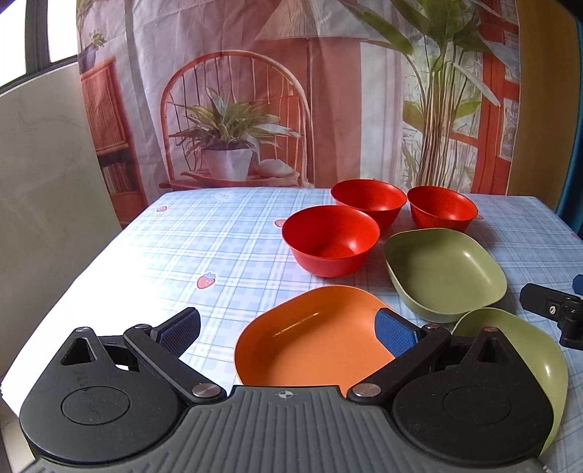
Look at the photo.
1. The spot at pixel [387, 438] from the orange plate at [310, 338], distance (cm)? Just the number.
21
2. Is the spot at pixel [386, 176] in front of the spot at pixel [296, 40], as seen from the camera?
no
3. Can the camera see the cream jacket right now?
no
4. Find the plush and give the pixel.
not in frame
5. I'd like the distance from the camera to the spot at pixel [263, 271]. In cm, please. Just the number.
33
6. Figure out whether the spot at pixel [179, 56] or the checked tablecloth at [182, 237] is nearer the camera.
checked tablecloth at [182, 237]
